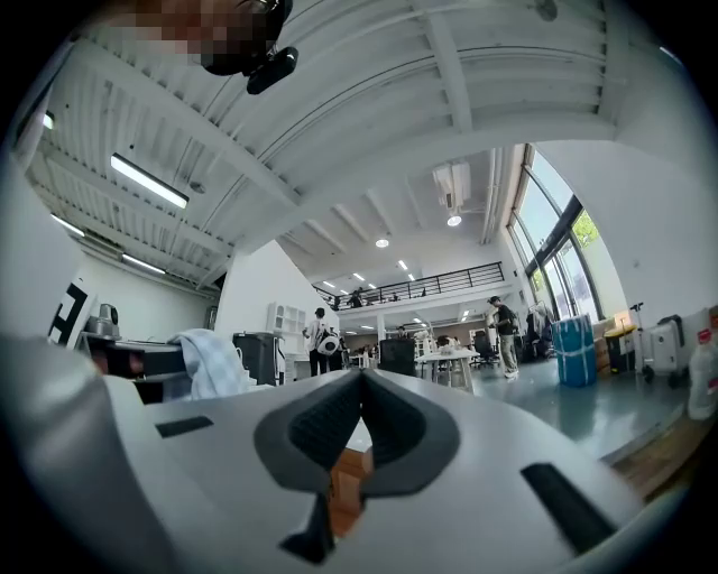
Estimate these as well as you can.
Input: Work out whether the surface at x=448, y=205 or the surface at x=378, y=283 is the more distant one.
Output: surface at x=378, y=283
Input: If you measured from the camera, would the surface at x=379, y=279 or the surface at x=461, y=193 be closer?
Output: surface at x=461, y=193
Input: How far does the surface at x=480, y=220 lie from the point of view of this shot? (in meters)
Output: 5.88
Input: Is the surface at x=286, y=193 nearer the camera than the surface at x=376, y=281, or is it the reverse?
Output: surface at x=286, y=193
